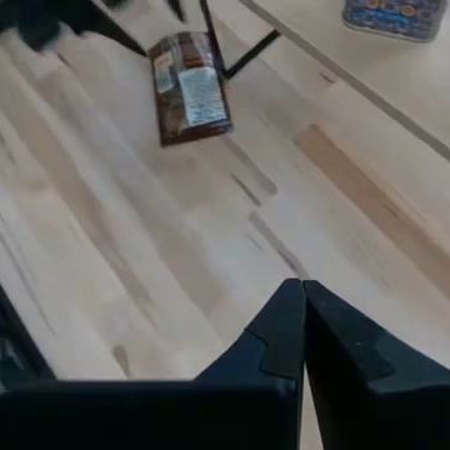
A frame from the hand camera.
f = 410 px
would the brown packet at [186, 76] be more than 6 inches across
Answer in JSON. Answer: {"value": false}
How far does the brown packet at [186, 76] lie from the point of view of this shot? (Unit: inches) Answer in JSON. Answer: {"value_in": 17.4}
